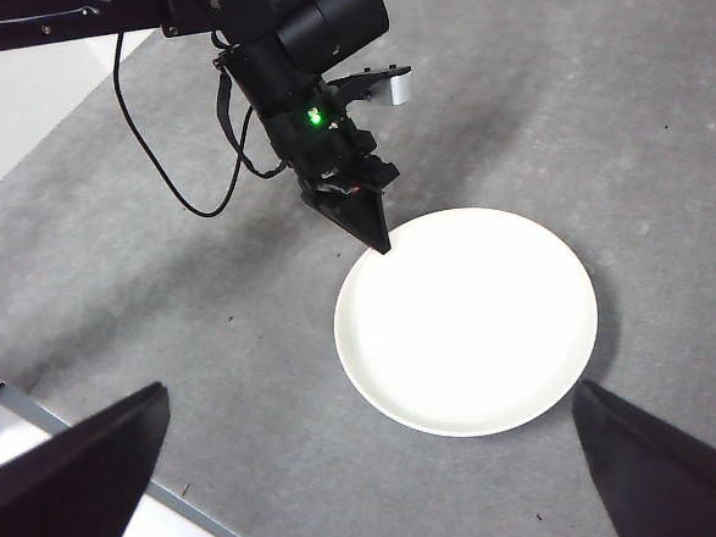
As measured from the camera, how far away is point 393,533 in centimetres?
38.9

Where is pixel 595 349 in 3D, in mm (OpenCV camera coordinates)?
(184, 63, 423)

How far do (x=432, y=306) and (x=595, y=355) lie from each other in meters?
0.13

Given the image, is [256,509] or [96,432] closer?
[96,432]

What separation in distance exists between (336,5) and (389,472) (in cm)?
32.9

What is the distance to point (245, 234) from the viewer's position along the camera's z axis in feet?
1.93

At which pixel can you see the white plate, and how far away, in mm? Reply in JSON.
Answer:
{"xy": [465, 317], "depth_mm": 461}

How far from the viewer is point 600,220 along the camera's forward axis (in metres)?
0.48

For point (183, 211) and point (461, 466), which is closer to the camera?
point (461, 466)

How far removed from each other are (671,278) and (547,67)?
292 millimetres

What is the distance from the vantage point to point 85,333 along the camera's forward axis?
0.57 metres

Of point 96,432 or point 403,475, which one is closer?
point 96,432

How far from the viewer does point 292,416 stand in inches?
18.09

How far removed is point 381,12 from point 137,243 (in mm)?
398

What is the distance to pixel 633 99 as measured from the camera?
0.55 m

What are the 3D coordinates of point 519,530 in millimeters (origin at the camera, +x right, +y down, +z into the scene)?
(108, 175, 368)

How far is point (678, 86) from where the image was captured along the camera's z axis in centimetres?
54.3

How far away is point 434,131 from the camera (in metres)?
0.60
